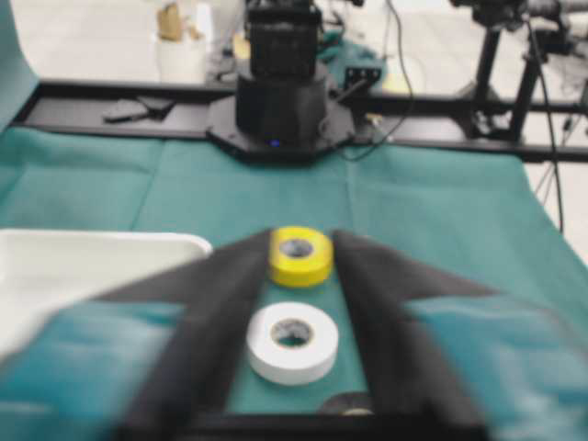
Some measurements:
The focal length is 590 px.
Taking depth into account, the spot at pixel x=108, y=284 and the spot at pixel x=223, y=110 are seventy-six centimetres apart.
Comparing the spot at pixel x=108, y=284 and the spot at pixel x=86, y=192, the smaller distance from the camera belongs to the spot at pixel x=108, y=284.
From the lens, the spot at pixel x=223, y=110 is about eighty-five centimetres away.
